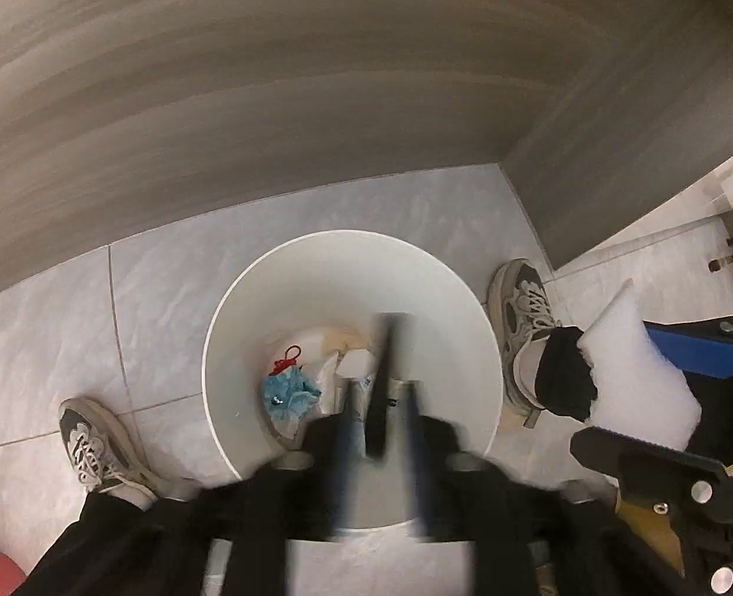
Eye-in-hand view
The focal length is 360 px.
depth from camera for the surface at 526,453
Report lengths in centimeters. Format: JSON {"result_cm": 54.0}
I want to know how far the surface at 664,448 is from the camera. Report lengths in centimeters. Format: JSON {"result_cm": 7.2}
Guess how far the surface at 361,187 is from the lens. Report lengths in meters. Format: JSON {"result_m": 0.633}
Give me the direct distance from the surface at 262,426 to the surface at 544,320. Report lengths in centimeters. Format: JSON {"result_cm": 41.6}
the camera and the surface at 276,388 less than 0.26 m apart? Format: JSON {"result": false}
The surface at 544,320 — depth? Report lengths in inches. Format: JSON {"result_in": 19.0}
